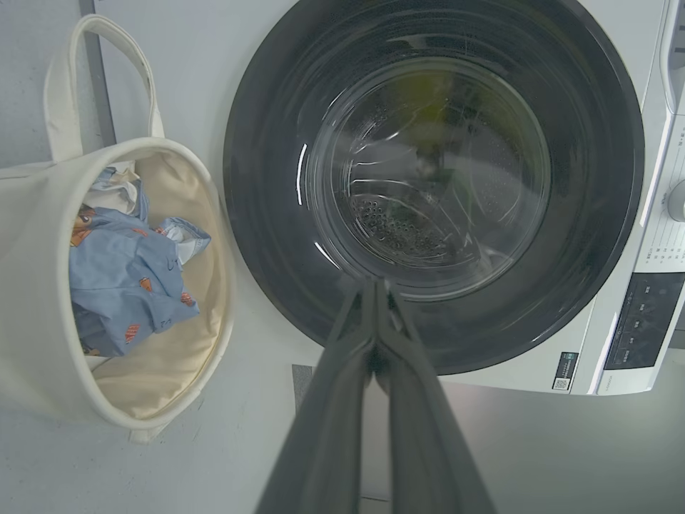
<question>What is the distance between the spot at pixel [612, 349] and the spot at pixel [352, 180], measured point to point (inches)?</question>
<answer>It's about 17.2 in.</answer>
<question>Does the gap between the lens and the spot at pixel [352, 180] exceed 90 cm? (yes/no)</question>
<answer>no</answer>
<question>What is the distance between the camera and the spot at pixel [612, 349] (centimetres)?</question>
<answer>The camera is 45.3 cm from the spot at pixel [612, 349].</answer>
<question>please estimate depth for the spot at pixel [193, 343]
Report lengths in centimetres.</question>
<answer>It's about 50.7 cm away.</answer>
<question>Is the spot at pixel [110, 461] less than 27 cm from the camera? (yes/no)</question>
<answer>no</answer>
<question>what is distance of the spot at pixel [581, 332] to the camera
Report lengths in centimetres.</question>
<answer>It's roughly 45.2 cm from the lens.</answer>
